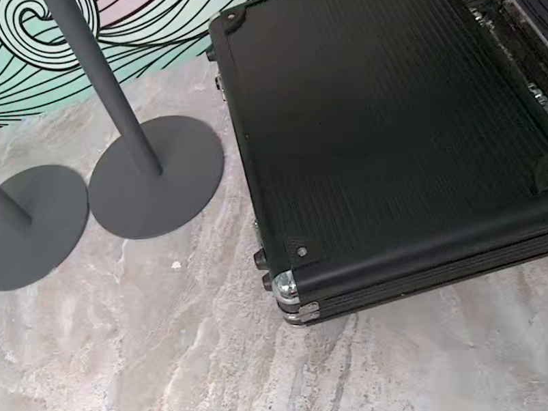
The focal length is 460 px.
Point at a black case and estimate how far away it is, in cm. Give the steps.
Pixel: (418, 181)
Endpoints: (245, 170), (526, 83)
Size in pixels = sqrt((526 - 245)^2 + (170 - 83)^2) = 294 px
Real size: about 20.6 cm
Depth = focal length * real size / size in pixels = 460 * 20.6 / 294 = 32.2 cm
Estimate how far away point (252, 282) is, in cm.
37.6
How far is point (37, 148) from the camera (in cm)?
52.5
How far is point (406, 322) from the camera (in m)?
0.33
